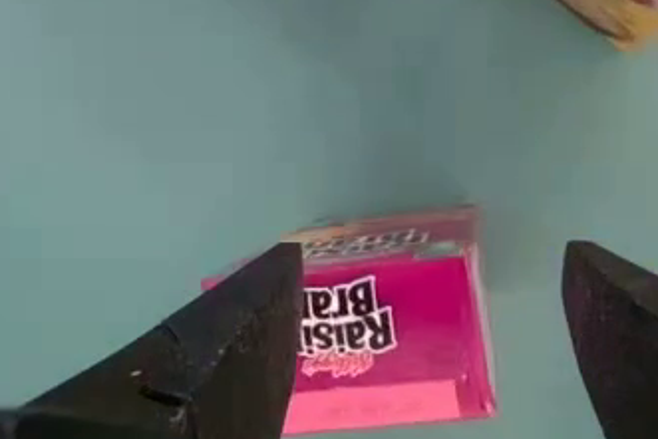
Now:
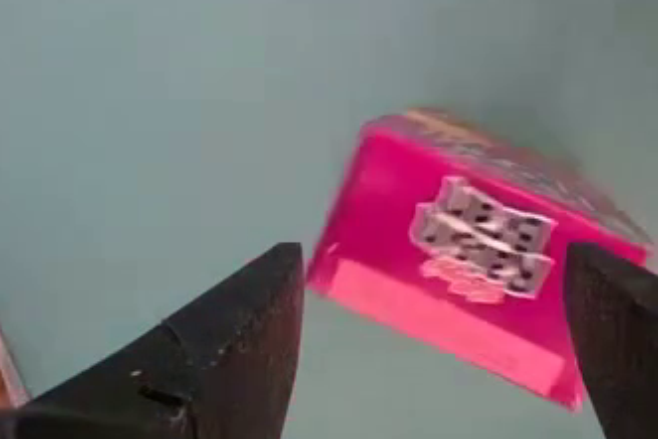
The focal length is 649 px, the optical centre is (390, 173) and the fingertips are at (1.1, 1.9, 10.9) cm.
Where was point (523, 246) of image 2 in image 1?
[363, 309]
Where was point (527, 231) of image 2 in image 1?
[360, 295]
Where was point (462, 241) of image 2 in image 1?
[319, 332]
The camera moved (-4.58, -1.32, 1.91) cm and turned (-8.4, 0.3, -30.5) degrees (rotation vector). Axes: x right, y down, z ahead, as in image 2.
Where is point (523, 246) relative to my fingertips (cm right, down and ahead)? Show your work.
Same point in image 1: (363, 309)
Lens distortion: small
With the camera's turn undone = (363, 309) rotated by (8.4, -0.3, 30.5) degrees = (321, 184)
Parallax in x = 321 − 523 = -202 px
Pixels from centre = 321 − 390 = -69 px
Depth = (focal length × move right − pixels from centre × move ahead) ÷ parallax = (649 × (-4.58) − (-69) × 1.91) ÷ (-202) = (-2972.42 − (-131.79)) ÷ (-202) = -2840.63 ÷ (-202) = 14.1 cm
Right of the camera = (x − centre x) × depth ÷ focal length = (523 − 390) × 14.1 ÷ 649 = 2.9 cm
Down from the camera = (y − centre y) × depth ÷ focal length = (246 − 173) × 14.1 ÷ 649 = 1.6 cm
Offset = (right, down, depth) − fingertips = (2.9, 1.6, 14.1) − (1.1, 1.9, 10.9) = (1.8, -0.3, 3.2) cm
Between the fingers? no
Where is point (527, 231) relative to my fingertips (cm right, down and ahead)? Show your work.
Same point in image 1: (360, 295)
Lens distortion: small
With the camera's turn undone = (360, 295) rotated by (8.4, -0.3, 30.5) degrees = (325, 170)
Parallax in x = 325 − 527 = -202 px
Pixels from centre = 325 − 390 = -65 px
Depth = (focal length × move right − pixels from centre × move ahead) ÷ parallax = (649 × (-4.58) − (-65) × 1.91) ÷ (-202) = (-2972.42 − (-124.15)) ÷ (-202) = -2848.27 ÷ (-202) = 14.1 cm
Right of the camera = (x − centre x) × depth ÷ focal length = (527 − 390) × 14.1 ÷ 649 = 3.0 cm
Down from the camera = (y − centre y) × depth ÷ focal length = (231 − 173) × 14.1 ÷ 649 = 1.3 cm
Offset = (right, down, depth) − fingertips = (3.0, 1.3, 14.1) − (1.1, 1.9, 10.9) = (1.9, -0.6, 3.2) cm
Between the fingers? no
